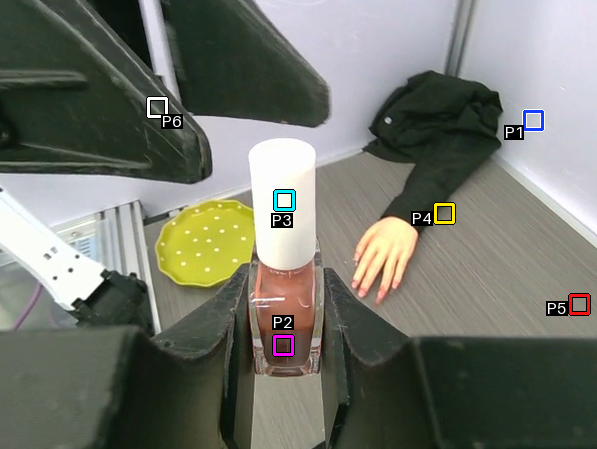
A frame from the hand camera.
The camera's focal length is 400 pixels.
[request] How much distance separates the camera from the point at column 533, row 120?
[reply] 28.8 inches
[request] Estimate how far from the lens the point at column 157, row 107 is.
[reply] 3.7 inches
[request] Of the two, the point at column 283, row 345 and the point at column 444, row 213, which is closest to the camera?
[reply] the point at column 283, row 345
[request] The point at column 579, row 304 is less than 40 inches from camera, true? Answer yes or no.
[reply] yes
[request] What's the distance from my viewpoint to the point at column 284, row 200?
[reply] 3.7 inches
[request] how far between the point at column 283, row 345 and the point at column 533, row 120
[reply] 31.4 inches
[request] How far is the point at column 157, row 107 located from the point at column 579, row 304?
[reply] 26.8 inches
